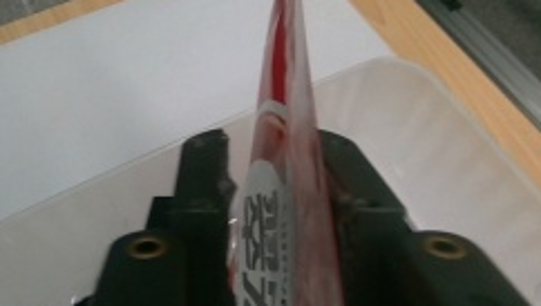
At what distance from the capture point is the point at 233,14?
1.266 ft

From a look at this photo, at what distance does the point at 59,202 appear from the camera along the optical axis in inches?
8.16

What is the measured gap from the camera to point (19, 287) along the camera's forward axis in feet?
0.735

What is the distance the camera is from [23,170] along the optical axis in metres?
0.310

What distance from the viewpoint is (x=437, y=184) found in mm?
279

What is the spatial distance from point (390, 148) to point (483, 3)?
1209 millimetres

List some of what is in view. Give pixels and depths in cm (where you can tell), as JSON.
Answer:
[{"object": "tub", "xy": [441, 144], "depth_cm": 26.4}, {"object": "bag", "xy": [285, 211]}]

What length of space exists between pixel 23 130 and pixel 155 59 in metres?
0.108

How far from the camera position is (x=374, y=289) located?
7.9cm

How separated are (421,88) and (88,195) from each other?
0.174m

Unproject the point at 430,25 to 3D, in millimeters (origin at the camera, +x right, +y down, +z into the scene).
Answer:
(132, -107, 417)

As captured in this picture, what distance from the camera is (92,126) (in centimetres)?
32.9

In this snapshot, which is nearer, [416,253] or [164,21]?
[416,253]

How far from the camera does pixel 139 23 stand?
14.80 inches

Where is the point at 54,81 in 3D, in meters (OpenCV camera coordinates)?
(-0.160, -0.053, 0.345)

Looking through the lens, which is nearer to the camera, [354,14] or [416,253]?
[416,253]

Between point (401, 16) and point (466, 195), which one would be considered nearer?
point (466, 195)

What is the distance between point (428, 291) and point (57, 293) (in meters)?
0.250
